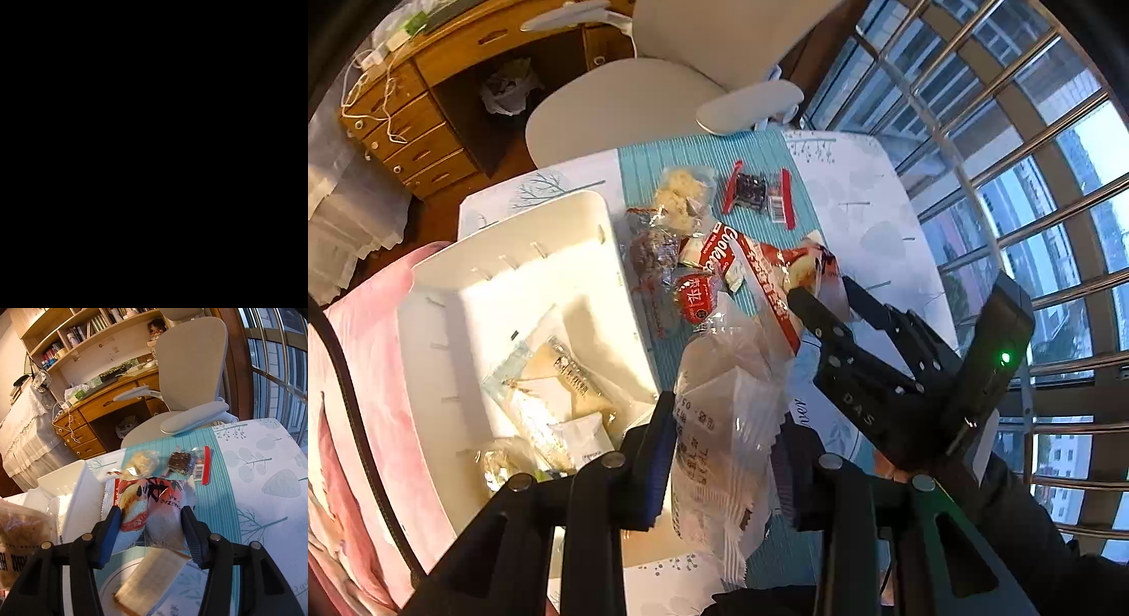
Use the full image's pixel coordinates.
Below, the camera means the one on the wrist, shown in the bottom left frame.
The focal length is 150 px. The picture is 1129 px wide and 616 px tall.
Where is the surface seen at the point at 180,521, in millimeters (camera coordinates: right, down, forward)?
(21, 46, 106)

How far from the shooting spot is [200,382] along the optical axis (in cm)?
50.1

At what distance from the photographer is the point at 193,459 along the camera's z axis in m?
0.28

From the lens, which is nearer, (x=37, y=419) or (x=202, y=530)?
(x=202, y=530)

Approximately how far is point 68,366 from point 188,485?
1713 mm

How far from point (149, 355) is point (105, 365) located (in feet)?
1.43

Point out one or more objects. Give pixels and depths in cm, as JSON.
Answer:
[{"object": "red-and-white pastry packet", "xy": [152, 505], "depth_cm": 11.6}, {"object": "brown flat packet", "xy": [152, 575], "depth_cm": 15.1}]

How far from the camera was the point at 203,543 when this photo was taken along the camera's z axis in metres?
0.07

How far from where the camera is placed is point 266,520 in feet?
0.50

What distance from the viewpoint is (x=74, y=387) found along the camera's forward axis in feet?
3.62

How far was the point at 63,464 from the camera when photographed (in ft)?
4.05

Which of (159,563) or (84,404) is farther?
(84,404)

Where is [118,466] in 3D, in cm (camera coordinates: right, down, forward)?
(-8.7, 1.2, 35.3)

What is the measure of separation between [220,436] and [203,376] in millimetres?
326

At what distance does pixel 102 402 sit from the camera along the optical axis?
0.93 metres

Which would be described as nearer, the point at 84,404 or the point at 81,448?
the point at 84,404

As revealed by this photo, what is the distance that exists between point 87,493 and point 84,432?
1.02 meters

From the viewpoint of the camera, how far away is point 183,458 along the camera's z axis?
0.28m
